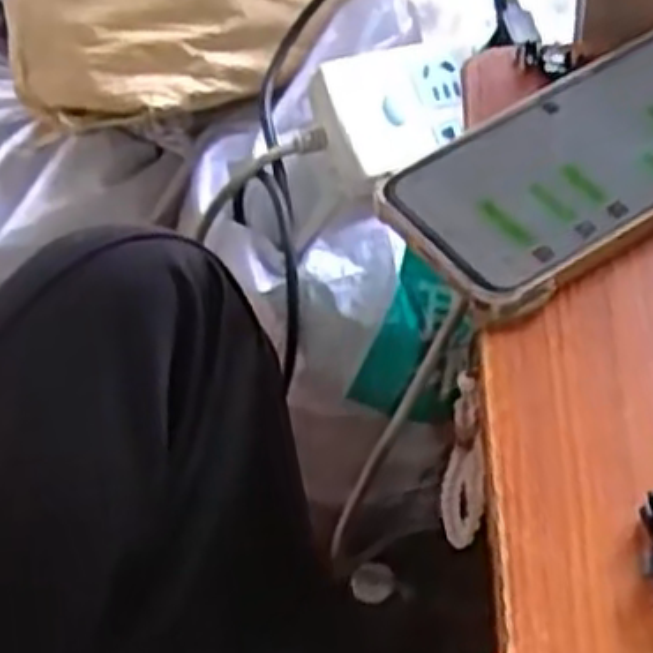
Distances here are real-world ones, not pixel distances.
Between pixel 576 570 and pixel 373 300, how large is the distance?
27.8cm

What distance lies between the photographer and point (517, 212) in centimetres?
42.4

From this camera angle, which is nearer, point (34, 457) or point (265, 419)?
point (34, 457)

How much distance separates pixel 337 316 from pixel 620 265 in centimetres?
21.1

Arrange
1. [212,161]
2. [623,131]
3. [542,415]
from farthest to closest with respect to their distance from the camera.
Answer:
[212,161], [623,131], [542,415]

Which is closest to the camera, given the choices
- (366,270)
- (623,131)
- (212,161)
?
(623,131)

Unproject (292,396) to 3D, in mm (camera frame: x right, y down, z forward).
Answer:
(-19, 39, 643)

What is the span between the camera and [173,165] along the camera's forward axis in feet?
2.491

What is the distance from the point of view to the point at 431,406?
2.018 feet

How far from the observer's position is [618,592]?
13.36 inches

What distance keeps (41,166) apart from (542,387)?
432 millimetres

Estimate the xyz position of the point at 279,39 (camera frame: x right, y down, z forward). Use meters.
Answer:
(-0.027, -0.168, 0.659)

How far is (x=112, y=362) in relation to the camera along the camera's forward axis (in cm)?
40.0

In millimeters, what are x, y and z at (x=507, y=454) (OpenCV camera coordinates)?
(59, 42, 371)

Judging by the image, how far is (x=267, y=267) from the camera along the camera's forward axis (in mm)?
621

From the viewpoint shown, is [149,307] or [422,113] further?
[422,113]

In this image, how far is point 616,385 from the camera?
14.99 inches

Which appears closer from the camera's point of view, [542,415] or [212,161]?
[542,415]

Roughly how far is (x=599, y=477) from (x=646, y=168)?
133 millimetres

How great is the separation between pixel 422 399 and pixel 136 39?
0.864ft

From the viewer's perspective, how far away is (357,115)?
0.606 meters

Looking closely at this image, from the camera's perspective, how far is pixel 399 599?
0.730 metres

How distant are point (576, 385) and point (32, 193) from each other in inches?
16.54
